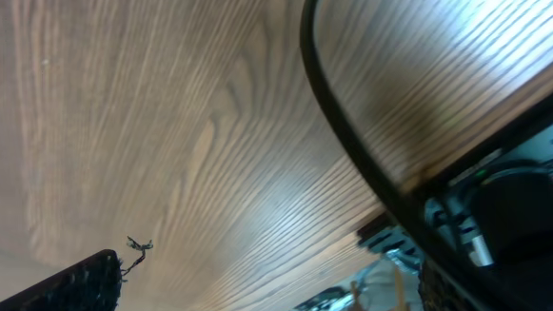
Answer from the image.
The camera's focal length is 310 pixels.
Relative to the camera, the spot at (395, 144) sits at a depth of 26.9 cm.
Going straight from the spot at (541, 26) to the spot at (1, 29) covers 38.0 cm.
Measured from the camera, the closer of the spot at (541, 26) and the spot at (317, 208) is the spot at (541, 26).
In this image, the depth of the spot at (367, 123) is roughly 25.7 cm.
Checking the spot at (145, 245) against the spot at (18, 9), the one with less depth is the spot at (18, 9).
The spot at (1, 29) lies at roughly 23.5 cm from the camera.
